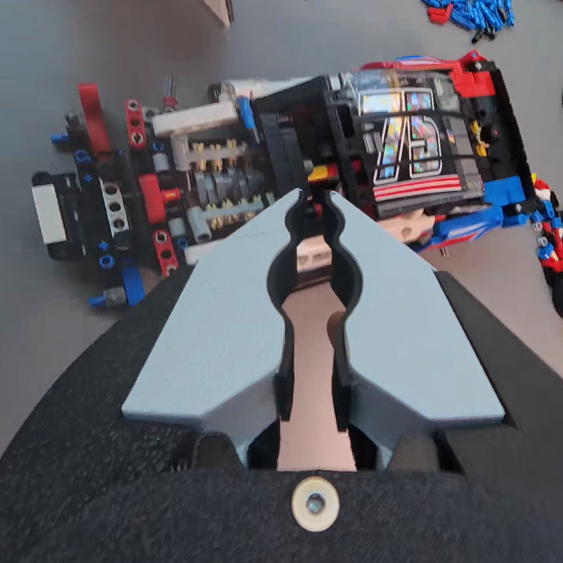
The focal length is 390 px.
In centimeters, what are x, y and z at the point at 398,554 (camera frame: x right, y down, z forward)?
(1.4, 3.1, 4.9)

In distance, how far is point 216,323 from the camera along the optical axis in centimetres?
8.4

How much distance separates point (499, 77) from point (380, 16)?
0.100m

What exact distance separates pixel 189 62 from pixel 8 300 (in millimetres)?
152

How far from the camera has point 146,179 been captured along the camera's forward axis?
0.593 feet

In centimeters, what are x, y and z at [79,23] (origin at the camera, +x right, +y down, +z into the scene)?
(-10.5, -13.6, 19.9)

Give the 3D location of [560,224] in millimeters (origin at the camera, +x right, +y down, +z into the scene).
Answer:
(229, -48, 296)

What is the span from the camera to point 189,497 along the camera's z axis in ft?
0.183

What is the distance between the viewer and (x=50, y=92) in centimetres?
19.5

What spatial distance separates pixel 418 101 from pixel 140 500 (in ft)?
0.637

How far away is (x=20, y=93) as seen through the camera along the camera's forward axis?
191 millimetres

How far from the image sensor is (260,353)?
3.03 inches

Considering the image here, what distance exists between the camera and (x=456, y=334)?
7.7 centimetres

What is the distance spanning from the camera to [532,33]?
1.027 ft

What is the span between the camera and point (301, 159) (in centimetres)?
17.9
